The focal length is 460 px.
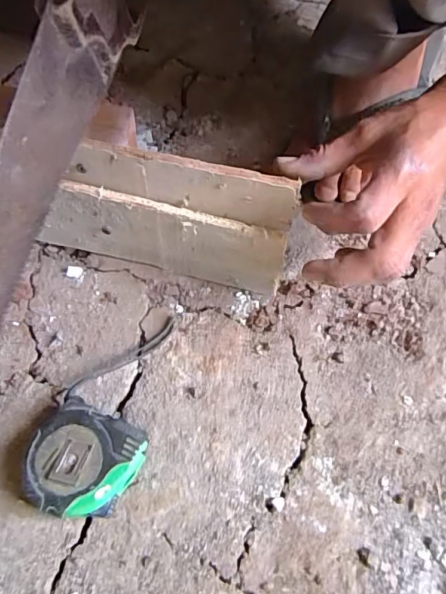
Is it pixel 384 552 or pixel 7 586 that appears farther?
pixel 384 552

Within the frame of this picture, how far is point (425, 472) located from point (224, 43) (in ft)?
1.69

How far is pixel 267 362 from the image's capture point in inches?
14.66

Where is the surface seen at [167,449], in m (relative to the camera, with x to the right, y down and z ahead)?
(-0.041, 0.112, 0.332)

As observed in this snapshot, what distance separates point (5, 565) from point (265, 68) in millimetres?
548

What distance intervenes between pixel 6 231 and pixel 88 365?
0.526 ft

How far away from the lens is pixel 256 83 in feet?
1.79

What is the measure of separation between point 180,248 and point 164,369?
9.7cm

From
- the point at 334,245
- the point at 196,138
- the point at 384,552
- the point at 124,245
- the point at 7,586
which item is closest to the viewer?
the point at 7,586

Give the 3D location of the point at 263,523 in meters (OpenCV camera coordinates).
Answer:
(0.028, 0.160, 0.317)

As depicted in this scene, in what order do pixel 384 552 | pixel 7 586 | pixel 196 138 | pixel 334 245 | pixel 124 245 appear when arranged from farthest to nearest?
pixel 196 138, pixel 334 245, pixel 124 245, pixel 384 552, pixel 7 586

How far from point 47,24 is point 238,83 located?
34.5cm

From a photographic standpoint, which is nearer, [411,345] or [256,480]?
[256,480]

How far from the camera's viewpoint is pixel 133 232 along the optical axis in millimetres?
367

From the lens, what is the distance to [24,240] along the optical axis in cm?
24.5

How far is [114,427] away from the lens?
12.07 inches

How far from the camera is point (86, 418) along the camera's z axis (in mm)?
308

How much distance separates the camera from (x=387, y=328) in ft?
1.29

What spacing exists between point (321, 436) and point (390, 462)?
55 mm

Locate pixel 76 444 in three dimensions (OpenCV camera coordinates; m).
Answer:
(-0.096, 0.097, 0.298)

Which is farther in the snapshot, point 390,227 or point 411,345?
point 411,345

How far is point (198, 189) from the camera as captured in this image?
0.32 m

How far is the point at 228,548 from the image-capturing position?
0.31m
